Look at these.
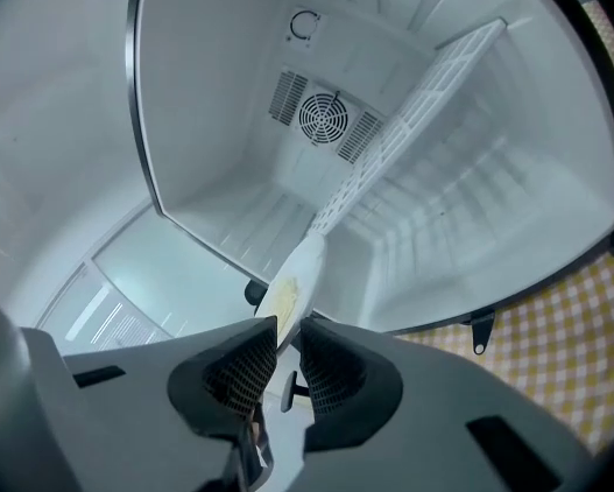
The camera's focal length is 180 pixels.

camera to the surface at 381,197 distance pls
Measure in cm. 32.0 cm, roughly.
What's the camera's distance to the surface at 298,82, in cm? It's 21.3 cm away.
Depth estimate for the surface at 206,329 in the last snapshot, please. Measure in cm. 110.3 cm, roughly.
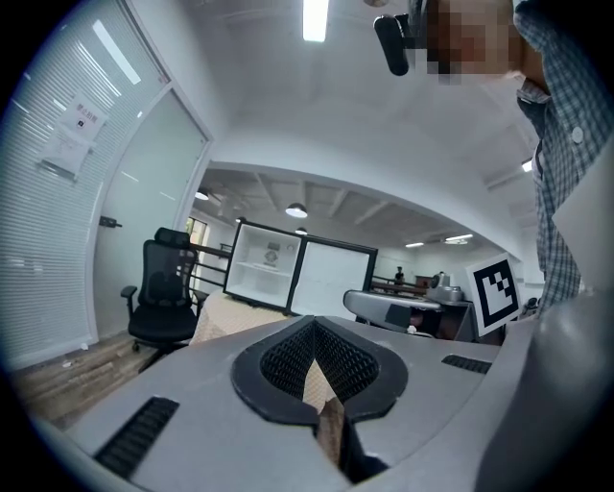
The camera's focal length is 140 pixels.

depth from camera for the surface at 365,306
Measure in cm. It's roughly 14.1 cm from the lens.
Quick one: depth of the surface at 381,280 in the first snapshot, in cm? Maybe 33.1 cm.
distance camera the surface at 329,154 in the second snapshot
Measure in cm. Depth: 172.1 cm.
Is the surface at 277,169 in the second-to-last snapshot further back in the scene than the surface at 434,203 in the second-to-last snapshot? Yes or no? Yes
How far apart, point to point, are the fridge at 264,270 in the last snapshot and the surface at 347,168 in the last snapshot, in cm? 160.0 cm or so.
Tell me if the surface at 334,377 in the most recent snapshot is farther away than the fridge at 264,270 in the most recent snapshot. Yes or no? No
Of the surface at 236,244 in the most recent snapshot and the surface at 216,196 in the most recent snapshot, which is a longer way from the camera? That would be the surface at 216,196 in the most recent snapshot.
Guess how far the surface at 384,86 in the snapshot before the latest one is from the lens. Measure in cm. It's roughly 18.6 cm from the lens.
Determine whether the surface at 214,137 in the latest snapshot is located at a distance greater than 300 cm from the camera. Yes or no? No
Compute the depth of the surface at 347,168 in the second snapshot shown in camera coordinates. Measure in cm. I'd say 170.0 cm.
